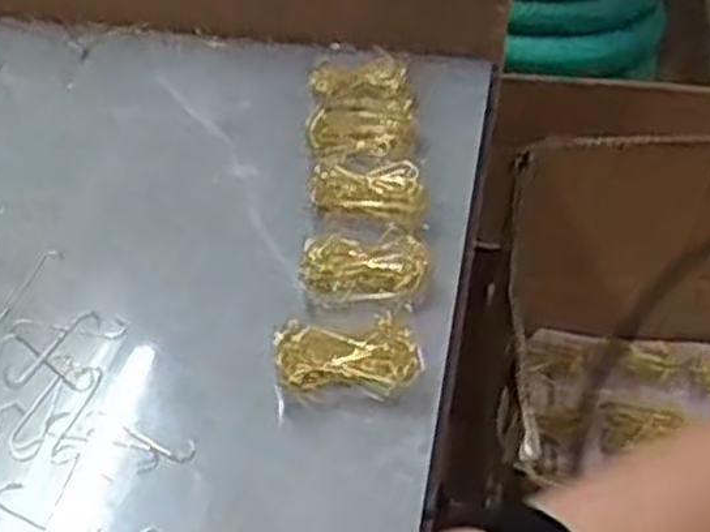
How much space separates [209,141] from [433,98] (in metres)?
0.17

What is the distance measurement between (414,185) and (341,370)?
0.16m

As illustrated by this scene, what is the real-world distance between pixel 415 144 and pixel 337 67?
0.349ft

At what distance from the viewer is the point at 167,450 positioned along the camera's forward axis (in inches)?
19.19

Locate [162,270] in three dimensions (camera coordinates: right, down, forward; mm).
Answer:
(-116, 3, 586)

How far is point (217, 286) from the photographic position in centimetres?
57.0

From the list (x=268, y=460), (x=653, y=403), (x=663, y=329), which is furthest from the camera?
(x=663, y=329)

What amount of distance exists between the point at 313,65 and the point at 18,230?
0.26 m

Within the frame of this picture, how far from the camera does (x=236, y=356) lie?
53.1 cm

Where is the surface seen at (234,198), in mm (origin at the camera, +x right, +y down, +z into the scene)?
(-81, -45, 654)

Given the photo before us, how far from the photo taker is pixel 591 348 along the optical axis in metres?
0.92

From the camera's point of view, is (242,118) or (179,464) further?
(242,118)

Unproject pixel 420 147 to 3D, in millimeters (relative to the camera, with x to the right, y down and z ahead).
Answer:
(47, -84, 690)

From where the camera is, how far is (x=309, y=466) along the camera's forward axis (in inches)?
18.67

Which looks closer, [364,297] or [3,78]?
[364,297]

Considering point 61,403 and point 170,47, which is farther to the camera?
point 170,47

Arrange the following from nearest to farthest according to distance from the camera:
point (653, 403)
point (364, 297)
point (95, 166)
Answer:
point (364, 297)
point (95, 166)
point (653, 403)

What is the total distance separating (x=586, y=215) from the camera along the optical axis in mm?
871

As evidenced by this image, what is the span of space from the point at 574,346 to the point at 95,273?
502 mm

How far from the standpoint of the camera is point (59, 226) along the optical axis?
24.64 inches

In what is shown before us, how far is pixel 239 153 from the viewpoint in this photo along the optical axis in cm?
68.9

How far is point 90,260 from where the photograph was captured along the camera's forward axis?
0.59 meters

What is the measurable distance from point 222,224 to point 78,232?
0.09 m
